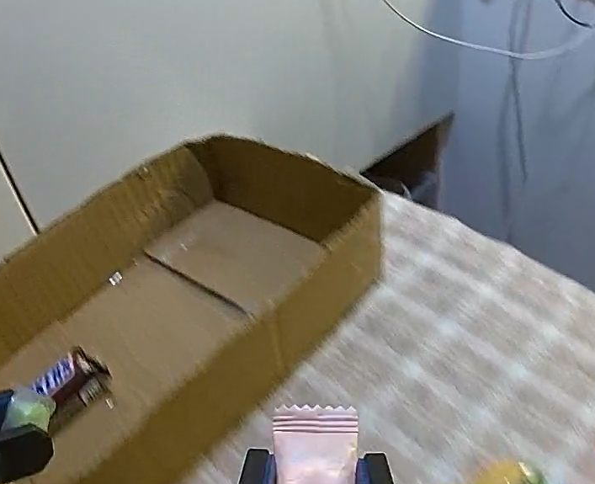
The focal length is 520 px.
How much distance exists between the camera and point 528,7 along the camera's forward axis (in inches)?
23.63

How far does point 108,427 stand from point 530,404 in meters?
0.230

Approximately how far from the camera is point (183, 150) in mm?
380

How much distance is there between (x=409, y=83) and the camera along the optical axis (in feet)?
2.214

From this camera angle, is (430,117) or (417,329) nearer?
(417,329)

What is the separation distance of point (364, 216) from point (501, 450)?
14.1 centimetres

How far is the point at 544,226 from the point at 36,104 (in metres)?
0.724

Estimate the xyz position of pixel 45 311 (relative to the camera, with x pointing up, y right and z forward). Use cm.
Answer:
(-4.1, -17.2, 32.2)

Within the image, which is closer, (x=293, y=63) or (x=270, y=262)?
(x=270, y=262)

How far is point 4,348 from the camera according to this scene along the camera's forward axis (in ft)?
0.996

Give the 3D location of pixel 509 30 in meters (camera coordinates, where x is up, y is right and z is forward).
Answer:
(0.307, 0.288, 0.644)

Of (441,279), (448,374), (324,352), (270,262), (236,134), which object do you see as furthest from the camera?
(236,134)

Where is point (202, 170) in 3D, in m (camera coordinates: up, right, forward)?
(0.056, -0.073, 0.395)

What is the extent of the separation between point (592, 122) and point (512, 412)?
541 mm

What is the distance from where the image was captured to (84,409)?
0.882ft

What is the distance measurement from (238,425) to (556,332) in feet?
0.631

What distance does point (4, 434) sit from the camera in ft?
0.473

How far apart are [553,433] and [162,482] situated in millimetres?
199

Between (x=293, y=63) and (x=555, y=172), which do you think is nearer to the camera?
(x=293, y=63)

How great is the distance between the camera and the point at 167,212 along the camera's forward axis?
385mm

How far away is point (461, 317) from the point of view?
0.296 meters

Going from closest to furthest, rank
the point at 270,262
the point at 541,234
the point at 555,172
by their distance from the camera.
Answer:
1. the point at 270,262
2. the point at 555,172
3. the point at 541,234

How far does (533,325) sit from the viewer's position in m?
0.285
